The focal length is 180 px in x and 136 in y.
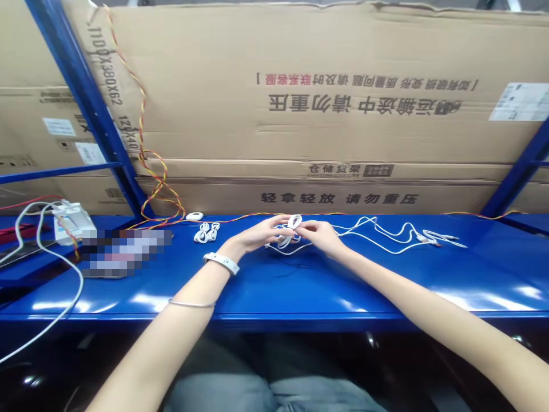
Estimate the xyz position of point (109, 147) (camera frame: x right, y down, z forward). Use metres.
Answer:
(-0.432, -0.204, 0.491)

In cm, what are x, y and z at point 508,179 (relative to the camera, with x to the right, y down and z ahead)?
(71.5, -10.9, 52.9)

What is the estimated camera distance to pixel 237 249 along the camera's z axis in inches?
12.64

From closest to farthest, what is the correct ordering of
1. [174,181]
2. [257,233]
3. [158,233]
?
[257,233]
[158,233]
[174,181]

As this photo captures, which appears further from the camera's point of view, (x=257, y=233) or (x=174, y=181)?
(x=174, y=181)

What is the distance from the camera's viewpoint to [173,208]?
600 millimetres

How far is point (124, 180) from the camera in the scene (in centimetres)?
53.9

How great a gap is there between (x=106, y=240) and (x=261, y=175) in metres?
0.486

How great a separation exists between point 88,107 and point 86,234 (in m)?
0.403

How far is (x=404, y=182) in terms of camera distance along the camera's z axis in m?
0.531

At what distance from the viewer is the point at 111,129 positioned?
0.473 m

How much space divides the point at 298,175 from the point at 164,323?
1.509 feet

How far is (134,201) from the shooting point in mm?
579

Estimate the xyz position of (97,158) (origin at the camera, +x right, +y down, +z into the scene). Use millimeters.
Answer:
(-508, -181, 540)

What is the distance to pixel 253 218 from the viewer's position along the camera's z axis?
1.929 ft

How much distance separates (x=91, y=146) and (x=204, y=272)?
0.586m

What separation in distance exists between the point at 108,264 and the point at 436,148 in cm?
85.8

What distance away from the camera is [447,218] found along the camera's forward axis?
588 millimetres

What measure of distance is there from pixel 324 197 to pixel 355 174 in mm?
123

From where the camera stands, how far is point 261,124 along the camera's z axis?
0.437 meters

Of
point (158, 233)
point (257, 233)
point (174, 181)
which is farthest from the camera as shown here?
point (174, 181)
